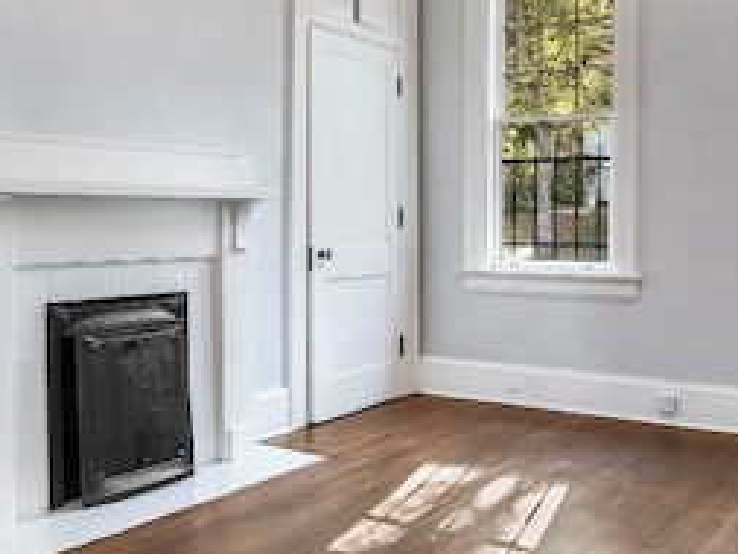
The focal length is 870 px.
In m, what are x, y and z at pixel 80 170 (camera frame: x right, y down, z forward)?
(-1.13, -0.45, 3.85)

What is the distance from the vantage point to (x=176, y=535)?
11.2 feet

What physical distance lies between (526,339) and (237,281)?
1770 millimetres

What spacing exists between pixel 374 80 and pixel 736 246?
233 cm

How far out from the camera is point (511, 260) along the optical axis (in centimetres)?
527

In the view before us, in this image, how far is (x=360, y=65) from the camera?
202 inches

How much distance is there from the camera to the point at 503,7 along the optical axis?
206 inches

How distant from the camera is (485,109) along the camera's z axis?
17.2ft

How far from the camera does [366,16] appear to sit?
5.14m

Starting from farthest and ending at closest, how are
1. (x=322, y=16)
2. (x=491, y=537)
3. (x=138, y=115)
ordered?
(x=322, y=16) > (x=138, y=115) > (x=491, y=537)

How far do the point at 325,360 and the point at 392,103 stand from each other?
160cm

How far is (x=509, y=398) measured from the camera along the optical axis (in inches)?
205

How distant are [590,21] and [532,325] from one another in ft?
5.98

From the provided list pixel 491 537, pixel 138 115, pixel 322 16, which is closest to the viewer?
pixel 491 537

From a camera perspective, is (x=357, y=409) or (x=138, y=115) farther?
(x=357, y=409)

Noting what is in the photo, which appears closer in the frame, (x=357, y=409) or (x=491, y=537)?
(x=491, y=537)

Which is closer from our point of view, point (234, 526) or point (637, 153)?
point (234, 526)

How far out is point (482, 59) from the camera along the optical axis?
5.23 metres

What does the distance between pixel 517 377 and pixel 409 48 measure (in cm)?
215

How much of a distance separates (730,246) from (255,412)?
258 centimetres

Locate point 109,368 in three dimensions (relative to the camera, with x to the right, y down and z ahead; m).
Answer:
(-1.00, 0.36, 3.81)

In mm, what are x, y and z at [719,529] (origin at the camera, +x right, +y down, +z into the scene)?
(1298, 936, 3059)

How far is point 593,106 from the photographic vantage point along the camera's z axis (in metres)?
4.87
